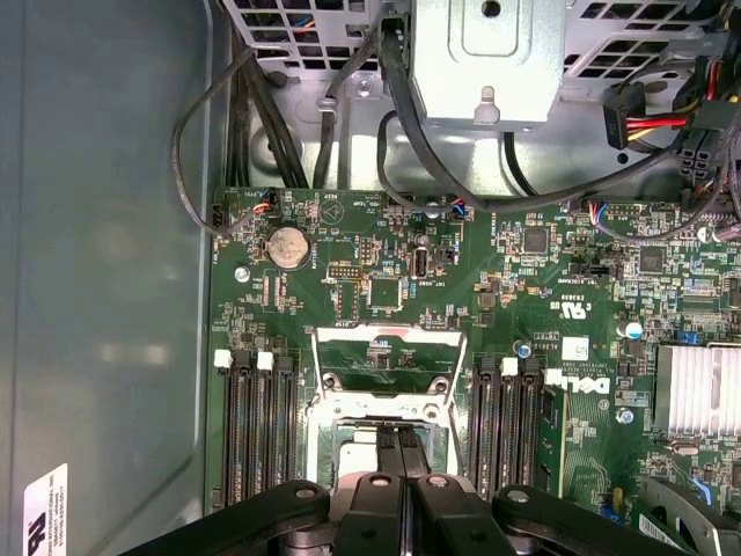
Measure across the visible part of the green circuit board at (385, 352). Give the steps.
Real size ≈ 22.8 cm
Endpoints: (210, 349), (655, 359)
Size in the image = √((655 - 210)² + (359 - 349)²) = 445 px
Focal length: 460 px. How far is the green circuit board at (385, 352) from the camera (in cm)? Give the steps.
Depth = focal length × real size / size in the image = 460 × 22.8 / 445 = 23.6 cm
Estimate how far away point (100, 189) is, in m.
0.146
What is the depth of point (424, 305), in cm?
23.3
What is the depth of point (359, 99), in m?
0.246
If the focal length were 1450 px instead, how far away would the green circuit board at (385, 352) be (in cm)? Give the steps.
Depth = focal length × real size / size in the image = 1450 × 22.8 / 445 = 74.3 cm
